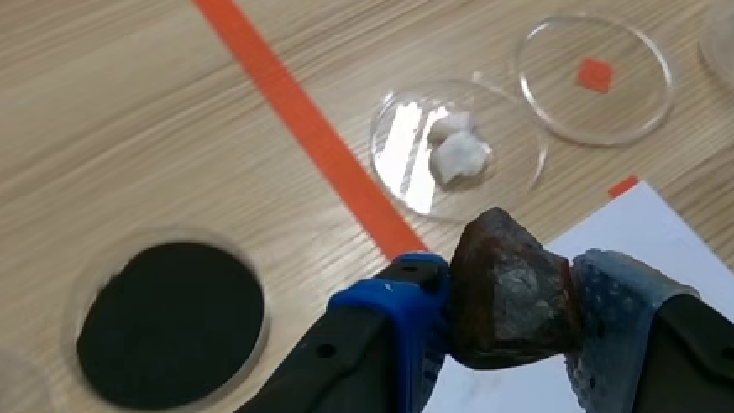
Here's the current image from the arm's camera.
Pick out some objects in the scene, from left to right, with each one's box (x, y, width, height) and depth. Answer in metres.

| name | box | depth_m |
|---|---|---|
| clear petri dish | [62, 228, 210, 185] | 0.287 |
| black powder | [77, 242, 188, 169] | 0.297 |
| clear petri dish | [370, 79, 178, 143] | 0.346 |
| white stone | [427, 112, 48, 34] | 0.341 |
| white stone | [430, 131, 62, 55] | 0.332 |
| clear petri dish | [512, 13, 163, 133] | 0.376 |

